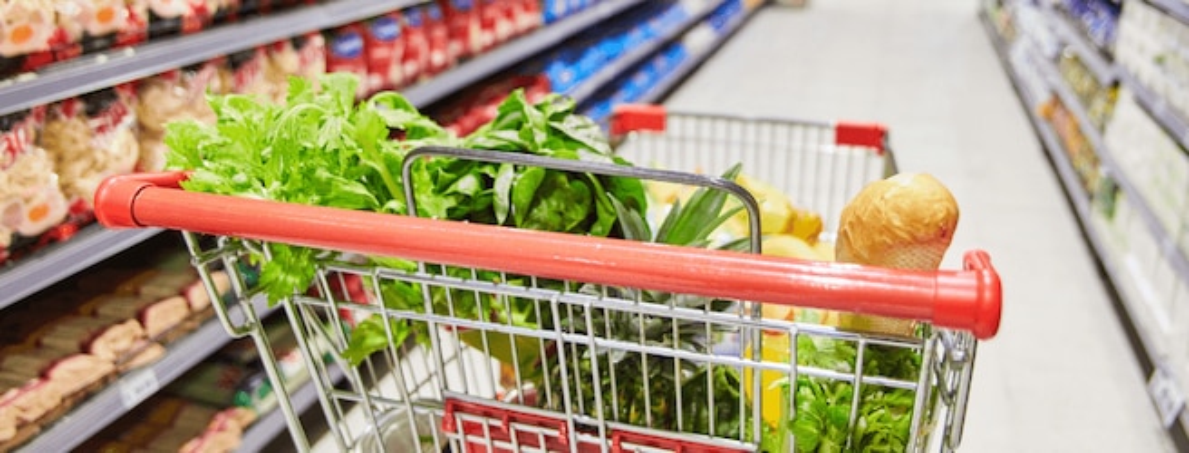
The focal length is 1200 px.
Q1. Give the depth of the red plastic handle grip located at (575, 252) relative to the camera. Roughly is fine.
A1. 27 in.

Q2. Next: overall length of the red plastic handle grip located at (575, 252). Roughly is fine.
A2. I'd guess 20 in.

